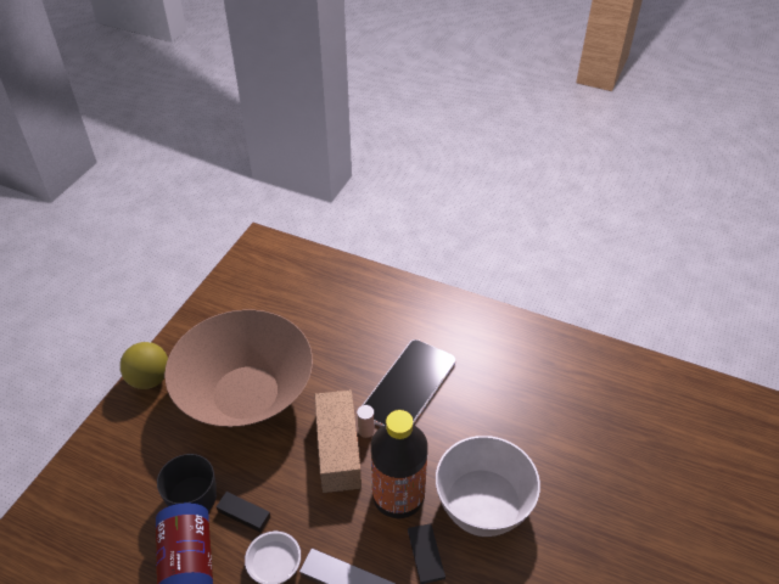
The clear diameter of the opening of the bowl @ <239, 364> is 0.196 m.
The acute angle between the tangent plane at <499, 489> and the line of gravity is 90°.
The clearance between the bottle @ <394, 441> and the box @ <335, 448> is 0.015 m.
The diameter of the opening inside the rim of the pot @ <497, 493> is 0.123 m.
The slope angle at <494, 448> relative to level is 76°.
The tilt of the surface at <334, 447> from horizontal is 0°.
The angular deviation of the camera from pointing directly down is 43°.
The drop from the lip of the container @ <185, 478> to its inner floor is 0.047 m.
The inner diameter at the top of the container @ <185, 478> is 0.067 m.
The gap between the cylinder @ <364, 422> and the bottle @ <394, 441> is 0.060 m.
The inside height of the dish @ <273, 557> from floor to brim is 0.012 m.
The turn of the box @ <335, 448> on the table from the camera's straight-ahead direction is 7°.
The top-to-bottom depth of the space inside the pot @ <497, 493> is 0.054 m.
